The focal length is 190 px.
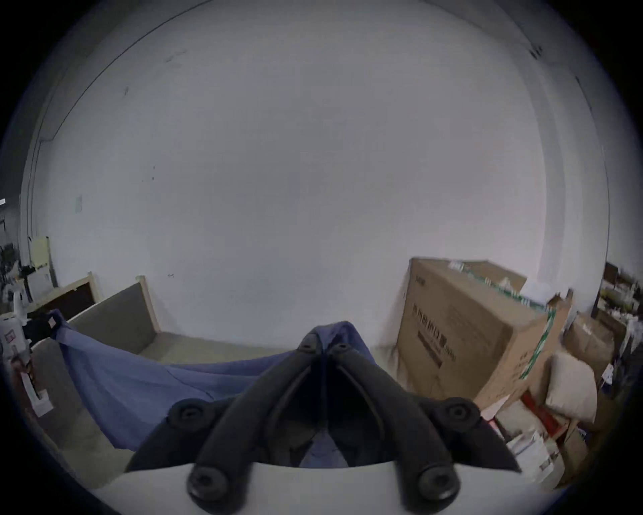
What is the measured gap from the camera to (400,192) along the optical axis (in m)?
0.761

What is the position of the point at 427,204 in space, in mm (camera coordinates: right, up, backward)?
(493, 248, -774)

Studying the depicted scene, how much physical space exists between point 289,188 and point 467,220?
90.4 centimetres

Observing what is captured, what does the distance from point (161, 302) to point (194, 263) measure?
41.9cm

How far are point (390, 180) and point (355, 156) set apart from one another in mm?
184

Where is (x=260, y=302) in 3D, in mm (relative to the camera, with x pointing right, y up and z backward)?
(-296, -218, -881)

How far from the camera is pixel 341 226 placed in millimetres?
800

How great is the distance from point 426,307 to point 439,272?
0.515 feet

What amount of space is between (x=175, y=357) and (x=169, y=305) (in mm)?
325

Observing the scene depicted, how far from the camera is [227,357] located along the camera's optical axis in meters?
0.811

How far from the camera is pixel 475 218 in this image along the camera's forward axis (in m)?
0.789

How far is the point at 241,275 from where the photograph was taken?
84.7 cm

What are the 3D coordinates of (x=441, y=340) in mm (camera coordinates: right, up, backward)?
(432, -297, -552)

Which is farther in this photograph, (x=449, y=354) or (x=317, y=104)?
(x=317, y=104)

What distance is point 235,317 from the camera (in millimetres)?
899

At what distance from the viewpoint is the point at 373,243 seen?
822 millimetres

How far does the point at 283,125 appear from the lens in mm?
680

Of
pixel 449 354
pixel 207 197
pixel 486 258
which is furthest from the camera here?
pixel 486 258

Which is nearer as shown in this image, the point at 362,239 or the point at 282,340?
the point at 362,239

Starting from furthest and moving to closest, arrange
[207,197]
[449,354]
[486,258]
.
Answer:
[486,258] → [207,197] → [449,354]

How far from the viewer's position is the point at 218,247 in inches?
31.95

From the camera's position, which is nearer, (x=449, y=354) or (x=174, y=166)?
(x=449, y=354)

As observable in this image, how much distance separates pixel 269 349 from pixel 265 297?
302 millimetres
